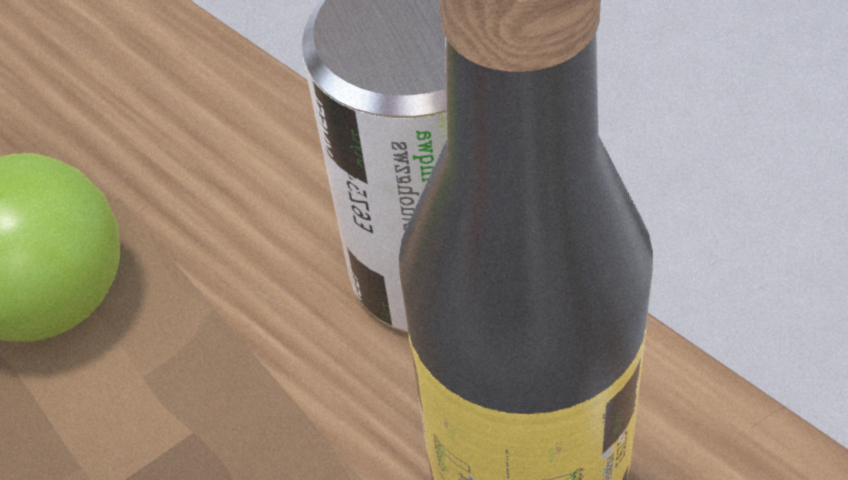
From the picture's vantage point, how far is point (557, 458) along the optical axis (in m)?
0.32

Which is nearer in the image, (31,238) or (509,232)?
(509,232)

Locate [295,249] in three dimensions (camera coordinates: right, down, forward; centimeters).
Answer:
(-4.9, 0.4, 47.8)

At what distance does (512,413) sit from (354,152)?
0.364ft

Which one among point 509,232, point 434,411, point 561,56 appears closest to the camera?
point 561,56

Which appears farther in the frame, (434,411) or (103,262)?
(103,262)

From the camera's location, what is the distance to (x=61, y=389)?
446 mm

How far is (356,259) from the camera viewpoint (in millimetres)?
430

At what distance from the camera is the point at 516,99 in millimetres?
234

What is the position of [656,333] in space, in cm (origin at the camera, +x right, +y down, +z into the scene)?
(8.2, 3.3, 44.3)

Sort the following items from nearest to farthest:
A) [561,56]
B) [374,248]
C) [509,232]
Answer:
[561,56], [509,232], [374,248]

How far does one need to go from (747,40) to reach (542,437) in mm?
1297

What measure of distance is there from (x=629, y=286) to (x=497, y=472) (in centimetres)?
7.1

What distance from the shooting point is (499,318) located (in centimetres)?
27.4

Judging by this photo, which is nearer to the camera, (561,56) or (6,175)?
(561,56)

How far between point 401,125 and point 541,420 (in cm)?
10.1

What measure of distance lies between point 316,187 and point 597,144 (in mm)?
248

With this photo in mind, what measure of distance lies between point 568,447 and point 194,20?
320 mm

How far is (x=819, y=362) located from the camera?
1.24m

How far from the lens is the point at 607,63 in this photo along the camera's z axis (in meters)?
1.51

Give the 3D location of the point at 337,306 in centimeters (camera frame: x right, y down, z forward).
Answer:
(-3.2, 2.4, 46.1)

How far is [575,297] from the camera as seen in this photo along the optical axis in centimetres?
27.1

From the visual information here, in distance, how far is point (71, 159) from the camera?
51.5cm
